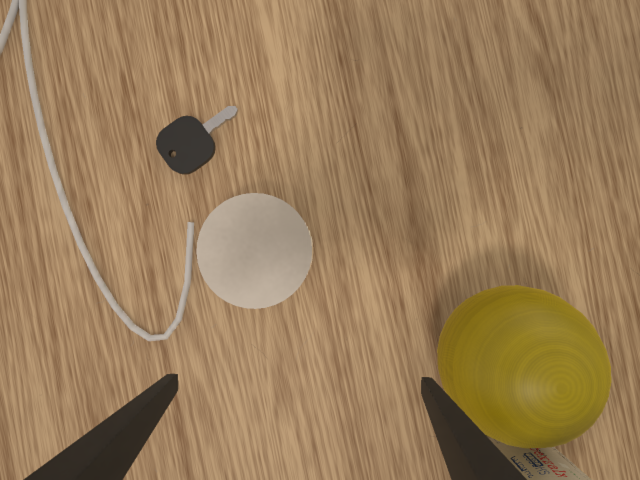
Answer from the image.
The cylinder at pixel (254, 250) is how far from the camera? Roughly is fine. Spell it out.
Seven inches
For this photo, is the ball at pixel (524, 366) or the key at pixel (191, 141) closer to the camera?
The ball
What depth does the camera see the spot at (46, 366) at? Roughly is fine. Spell it out.
Eight inches
